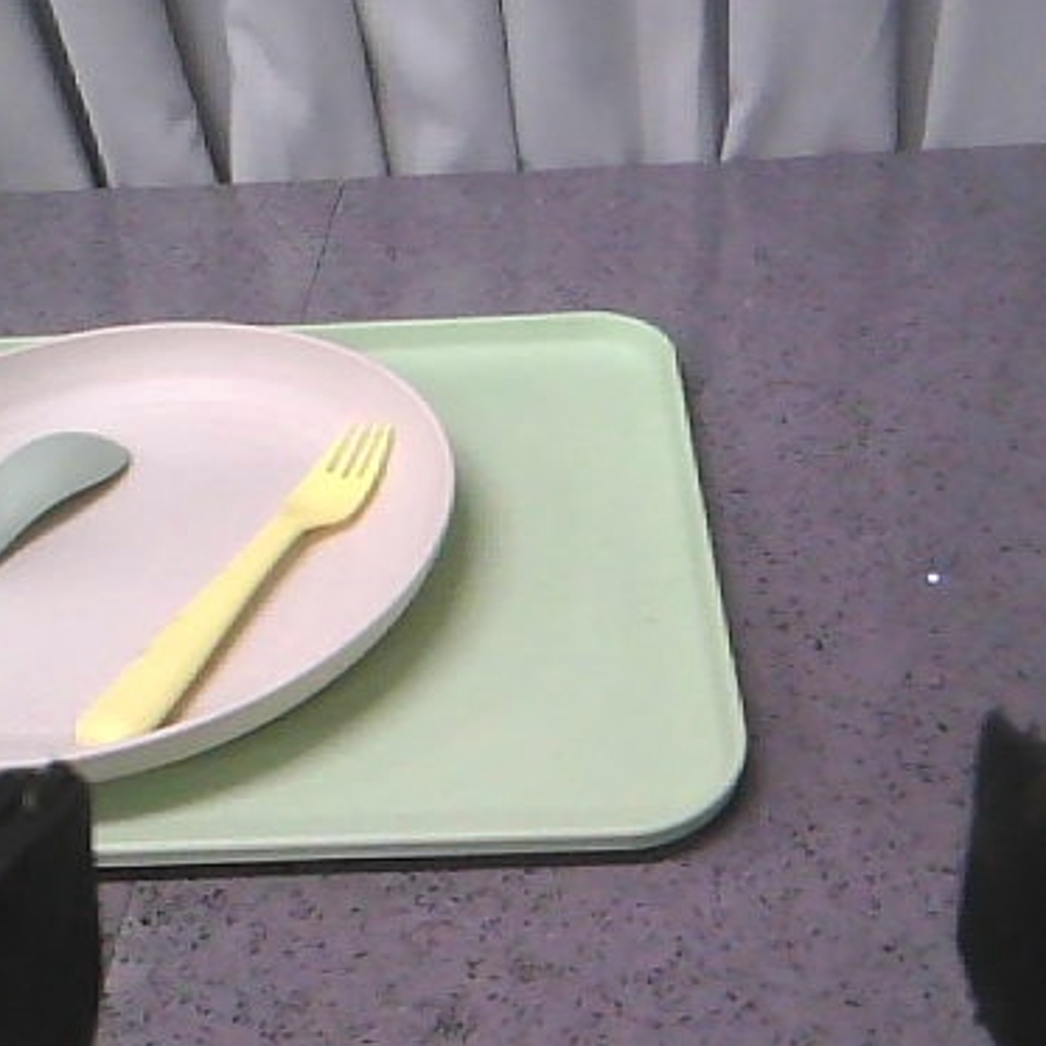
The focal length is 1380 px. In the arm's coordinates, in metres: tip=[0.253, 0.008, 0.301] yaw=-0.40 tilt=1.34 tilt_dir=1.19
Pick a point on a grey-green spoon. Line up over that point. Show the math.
Grey-green spoon: at (49, 469)
Going straight down, the gripper lands: below the picture
Error right in the picture ≈ -0.171 m
Error up in the picture ≈ 0.317 m
Picture right, in the arm's axes = (cos(yaw), sin(yaw)) = (cos(-0.40), sin(-0.40)) = (0.921, -0.389)
Picture up, in the arm's axes = (-sin(yaw), cos(yaw)) = (0.389, 0.921)
Move = error right * picture right + error up * picture up = -0.171 * (0.921, -0.389) + 0.317 * (0.389, 0.921) = (-0.034, 0.358) m
Target = tip + move = (0.253, 0.008) + (-0.034, 0.358) = (0.219, 0.366) m
Distance to move = sqrt((-0.034)^2 + 0.358^2) = 0.360 m
Lined up already (within 0.02 m)? 0.360 >= 0.02, so no
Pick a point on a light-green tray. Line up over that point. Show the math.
Light-green tray: at (548, 702)
Going straight down, the gripper lands: below the picture
Error right in the picture ≈ -0.006 m
Error up in the picture ≈ 0.211 m
Picture right, in the arm's axes = (cos(yaw), sin(yaw)) = (cos(-0.40), sin(-0.40)) = (0.921, -0.389)
Picture up, in the arm's axes = (-sin(yaw), cos(yaw)) = (0.389, 0.921)
Move = error right * picture right + error up * picture up = -0.006 * (0.921, -0.389) + 0.211 * (0.389, 0.921) = (0.077, 0.197) m
Target = tip + move = (0.253, 0.008) + (0.077, 0.197) = (0.330, 0.205) m
Distance to move = sqrt(0.077^2 + 0.197^2) = 0.212 m
Lined up already (within 0.02 m)? 0.212 >= 0.02, so no
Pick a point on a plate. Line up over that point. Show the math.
Plate: at (225, 413)
Going straight down, the gripper lands: below the picture
Error right in the picture ≈ -0.120 m
Error up in the picture ≈ 0.367 m
Picture right, in the arm's axes = (cos(yaw), sin(yaw)) = (cos(-0.40), sin(-0.40)) = (0.921, -0.389)
Picture up, in the arm's axes = (-sin(yaw), cos(yaw)) = (0.389, 0.921)
Move = error right * picture right + error up * picture up = -0.120 * (0.921, -0.389) + 0.367 * (0.389, 0.921) = (0.032, 0.385) m
Target = tip + move = (0.253, 0.008) + (0.032, 0.385) = (0.285, 0.393) m
Distance to move = sqrt(0.032^2 + 0.385^2) = 0.386 m
Lined up already (within 0.02 m)? 0.386 >= 0.02, so no
